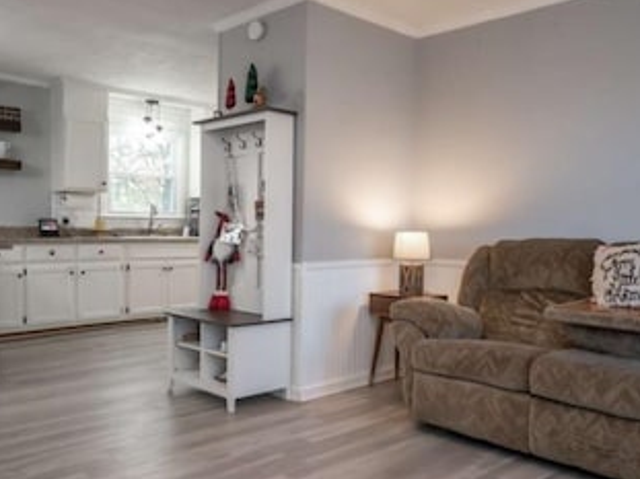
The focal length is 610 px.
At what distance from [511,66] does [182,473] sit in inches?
123

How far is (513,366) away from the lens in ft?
9.48

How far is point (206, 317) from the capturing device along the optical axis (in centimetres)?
370

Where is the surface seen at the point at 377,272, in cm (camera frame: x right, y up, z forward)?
(40, -23, 426)

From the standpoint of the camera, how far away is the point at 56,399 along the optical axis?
371cm

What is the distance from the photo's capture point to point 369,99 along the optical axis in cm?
417

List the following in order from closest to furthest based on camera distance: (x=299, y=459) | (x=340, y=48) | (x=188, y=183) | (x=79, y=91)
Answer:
1. (x=299, y=459)
2. (x=340, y=48)
3. (x=79, y=91)
4. (x=188, y=183)

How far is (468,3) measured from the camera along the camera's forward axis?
3952 mm

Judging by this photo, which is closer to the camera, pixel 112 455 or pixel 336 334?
pixel 112 455

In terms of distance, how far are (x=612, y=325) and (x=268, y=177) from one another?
2.05m

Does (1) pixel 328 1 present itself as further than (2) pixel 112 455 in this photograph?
Yes

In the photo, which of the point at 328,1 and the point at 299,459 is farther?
the point at 328,1

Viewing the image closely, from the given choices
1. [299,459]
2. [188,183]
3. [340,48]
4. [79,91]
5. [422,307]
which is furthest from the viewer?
[188,183]

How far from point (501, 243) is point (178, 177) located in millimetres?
4515

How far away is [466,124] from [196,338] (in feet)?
7.65

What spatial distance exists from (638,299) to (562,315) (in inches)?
14.4

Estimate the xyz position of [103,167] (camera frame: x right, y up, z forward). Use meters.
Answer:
(-2.23, 0.75, 6.34)

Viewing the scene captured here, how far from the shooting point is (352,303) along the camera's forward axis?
13.4 ft

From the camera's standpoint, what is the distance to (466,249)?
4219 millimetres

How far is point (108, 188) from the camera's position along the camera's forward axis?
21.5ft

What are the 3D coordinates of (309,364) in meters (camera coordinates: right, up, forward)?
(-0.06, -0.78, 3.83)

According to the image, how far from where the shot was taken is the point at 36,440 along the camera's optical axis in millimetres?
3018

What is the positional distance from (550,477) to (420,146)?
249 centimetres
